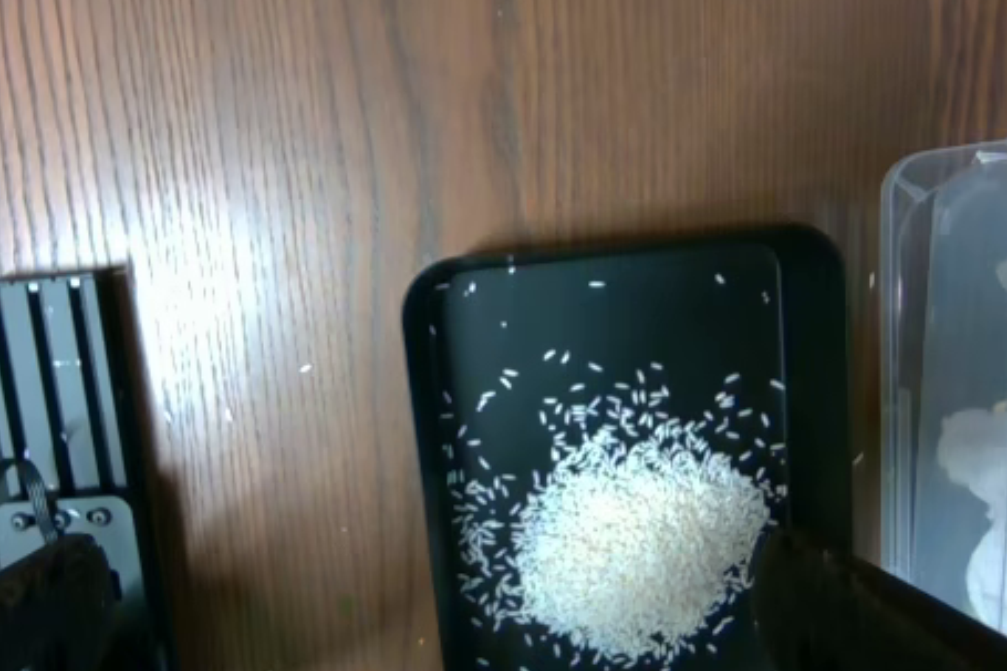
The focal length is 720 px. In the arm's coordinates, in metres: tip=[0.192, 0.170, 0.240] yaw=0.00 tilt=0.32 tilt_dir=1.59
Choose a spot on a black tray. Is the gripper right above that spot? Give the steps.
Black tray: at (454, 337)
Where the gripper would land: (426, 314)
Error right in the image ≈ 0.013 m
Error up in the image ≈ -0.012 m
Image right, in the arm's axes = (cos(yaw), sin(yaw)) = (cos(0.00), sin(0.00)) = (1.000, 0.000)
Image up, in the arm's axes = (-sin(yaw), cos(yaw)) = (0.000, 1.000)
Move = error right · image right + error up · image up = 0.013 · (1.000, 0.000) + (-0.012) · (0.000, 1.000) = (0.013, -0.012) m
Goal = tip + move = (0.192, 0.170) + (0.013, -0.012) = (0.205, 0.158) m
Distance to move = √(0.013² + (-0.012)²) = 0.018 m
Lined up (within 0.02 m)? 0.018 < 0.02, so yes
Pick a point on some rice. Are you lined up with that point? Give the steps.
Rice: at (631, 548)
Where the gripper would land: (426, 314)
Error right in the image ≈ 0.103 m
Error up in the image ≈ -0.118 m
Image right, in the arm's axes = (cos(yaw), sin(yaw)) = (cos(0.00), sin(0.00)) = (1.000, 0.000)
Image up, in the arm's axes = (-sin(yaw), cos(yaw)) = (0.000, 1.000)
Move = error right · image right + error up · image up = 0.103 · (1.000, 0.000) + (-0.118) · (0.000, 1.000) = (0.103, -0.118) m
Goal = tip + move = (0.192, 0.170) + (0.103, -0.118) = (0.295, 0.052) m
Distance to move = √(0.103² + (-0.118)²) = 0.157 m
Lined up (within 0.02 m)? 0.157 ≥ 0.02, so no
